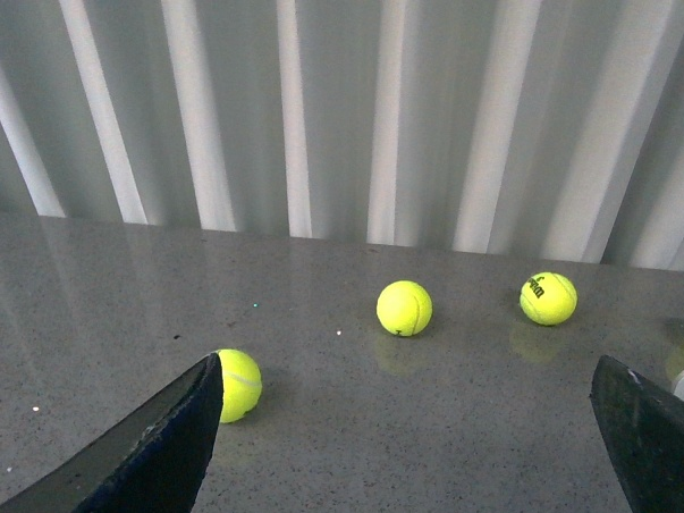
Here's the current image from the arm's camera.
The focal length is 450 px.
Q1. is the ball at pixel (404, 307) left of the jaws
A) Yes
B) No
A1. B) No

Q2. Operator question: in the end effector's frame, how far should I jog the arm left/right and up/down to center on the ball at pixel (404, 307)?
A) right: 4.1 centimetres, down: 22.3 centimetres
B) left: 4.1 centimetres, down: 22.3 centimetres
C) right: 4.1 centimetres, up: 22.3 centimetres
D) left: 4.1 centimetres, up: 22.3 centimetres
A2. A) right: 4.1 centimetres, down: 22.3 centimetres

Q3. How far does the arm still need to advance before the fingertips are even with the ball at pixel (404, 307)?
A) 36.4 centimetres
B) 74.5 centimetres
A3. A) 36.4 centimetres

